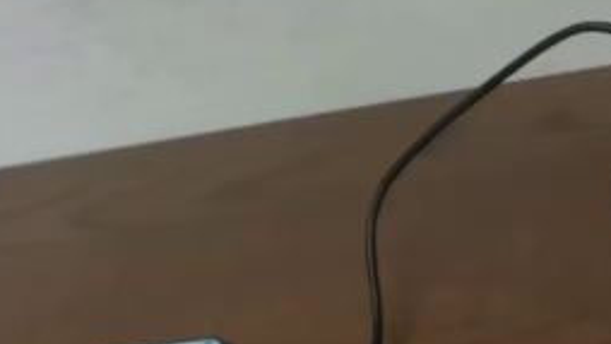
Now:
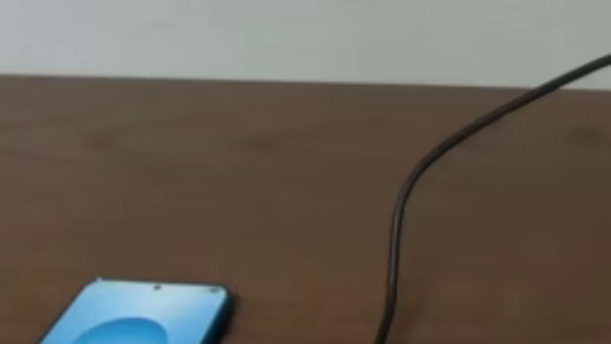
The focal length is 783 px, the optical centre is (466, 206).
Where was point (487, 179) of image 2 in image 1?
[463, 183]
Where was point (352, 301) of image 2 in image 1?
[345, 329]
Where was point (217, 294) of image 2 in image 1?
out of view
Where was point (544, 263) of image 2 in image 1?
[529, 255]
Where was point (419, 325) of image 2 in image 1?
[414, 341]
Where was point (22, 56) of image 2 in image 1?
out of view
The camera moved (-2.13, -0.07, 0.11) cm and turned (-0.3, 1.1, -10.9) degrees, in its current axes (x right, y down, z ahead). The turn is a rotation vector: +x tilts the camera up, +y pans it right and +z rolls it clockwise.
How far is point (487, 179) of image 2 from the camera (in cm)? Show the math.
Match in image 1: (463, 183)
Lens distortion: small
With the camera's turn undone = (463, 183) rotated by (0.3, -1.1, 10.9) degrees = (453, 177)
Disparity in x = 453 - 487 = -34 px
Pixels from centre = 453 - 466 = -13 px
Depth = (focal length · move right - pixels from centre · move ahead) / disparity = (783 · (-2.13) - (-13) · 0.11) / (-34) = (-1667.79 - (-1.43)) / (-34) = -1666.36 / (-34) = 49.0 cm
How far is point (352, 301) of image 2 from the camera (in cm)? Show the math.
Match in image 1: (345, 329)
Lens distortion: small
With the camera's turn undone = (345, 329) rotated by (0.3, -1.1, 10.9) degrees = (309, 299)
Disparity in x = 309 - 352 = -43 px
Pixels from centre = 309 - 466 = -157 px
Depth = (focal length · move right - pixels from centre · move ahead) / disparity = (783 · (-2.13) - (-157) · 0.11) / (-43) = (-1667.79 - (-17.27)) / (-43) = -1650.52 / (-43) = 38.4 cm
